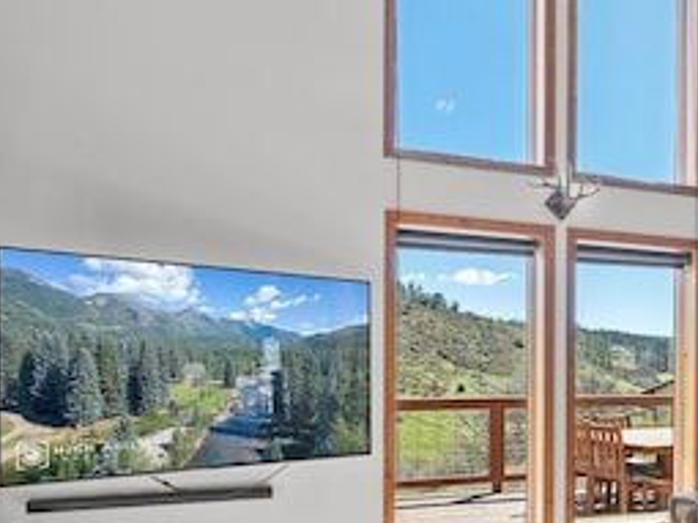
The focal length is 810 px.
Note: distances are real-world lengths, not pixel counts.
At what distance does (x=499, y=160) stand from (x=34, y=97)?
2.20 meters

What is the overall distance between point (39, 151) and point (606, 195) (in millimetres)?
2824

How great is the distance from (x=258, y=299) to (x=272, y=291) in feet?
0.24

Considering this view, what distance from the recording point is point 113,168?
403cm

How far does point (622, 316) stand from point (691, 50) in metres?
1.70

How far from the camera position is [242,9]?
4.26 m

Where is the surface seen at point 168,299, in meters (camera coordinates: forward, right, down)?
(3.81, -0.75, 0.19)

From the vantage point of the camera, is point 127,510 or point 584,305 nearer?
point 127,510

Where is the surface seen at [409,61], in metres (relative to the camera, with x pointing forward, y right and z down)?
(4.54, 0.36, -1.04)

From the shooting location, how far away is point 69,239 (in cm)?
393

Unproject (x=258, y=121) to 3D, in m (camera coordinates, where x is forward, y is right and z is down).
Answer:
(4.21, -0.38, -0.64)

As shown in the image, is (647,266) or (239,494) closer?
(239,494)

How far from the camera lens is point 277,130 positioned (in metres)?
4.22

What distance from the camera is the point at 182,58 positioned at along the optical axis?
417 centimetres

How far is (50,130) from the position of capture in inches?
157

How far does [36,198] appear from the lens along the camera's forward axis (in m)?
3.93

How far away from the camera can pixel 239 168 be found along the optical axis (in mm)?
4157

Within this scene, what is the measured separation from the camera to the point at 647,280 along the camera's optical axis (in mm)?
4670

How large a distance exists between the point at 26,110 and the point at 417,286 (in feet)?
6.19

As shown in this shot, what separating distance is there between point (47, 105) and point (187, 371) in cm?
128
